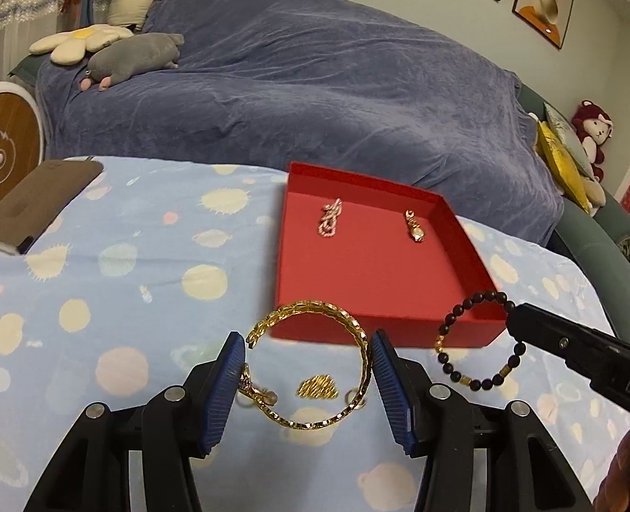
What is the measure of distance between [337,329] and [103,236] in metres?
0.276

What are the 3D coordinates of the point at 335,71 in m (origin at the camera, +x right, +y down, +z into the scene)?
(0.087, -0.757, 0.994)

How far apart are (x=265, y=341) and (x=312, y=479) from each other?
12.0 centimetres

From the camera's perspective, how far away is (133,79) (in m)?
0.746

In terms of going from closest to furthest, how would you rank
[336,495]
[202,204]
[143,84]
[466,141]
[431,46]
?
[336,495], [202,204], [143,84], [466,141], [431,46]

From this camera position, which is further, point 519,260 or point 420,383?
point 519,260

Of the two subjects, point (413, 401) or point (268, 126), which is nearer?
point (413, 401)

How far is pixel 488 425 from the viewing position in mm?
61

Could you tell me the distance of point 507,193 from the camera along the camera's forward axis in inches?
35.22

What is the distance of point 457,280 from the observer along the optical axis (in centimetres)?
34.6

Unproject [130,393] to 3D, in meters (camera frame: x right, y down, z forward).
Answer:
(-0.139, 0.103, 0.165)

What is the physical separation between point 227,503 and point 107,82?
3.838 ft

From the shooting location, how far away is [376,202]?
0.420 m

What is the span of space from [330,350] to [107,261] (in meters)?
0.243

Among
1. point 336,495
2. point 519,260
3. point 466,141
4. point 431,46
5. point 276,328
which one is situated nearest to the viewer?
point 336,495

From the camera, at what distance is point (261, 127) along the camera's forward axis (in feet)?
2.527

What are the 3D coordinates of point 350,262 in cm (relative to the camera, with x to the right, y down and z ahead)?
(4.0, 0.8, 32.6)

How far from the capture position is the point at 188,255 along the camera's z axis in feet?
0.907

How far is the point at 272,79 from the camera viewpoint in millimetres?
967

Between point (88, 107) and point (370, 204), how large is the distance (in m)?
0.999

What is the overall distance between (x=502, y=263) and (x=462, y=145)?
0.700 meters

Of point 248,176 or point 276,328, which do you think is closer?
point 276,328

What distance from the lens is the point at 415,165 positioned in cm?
84.0
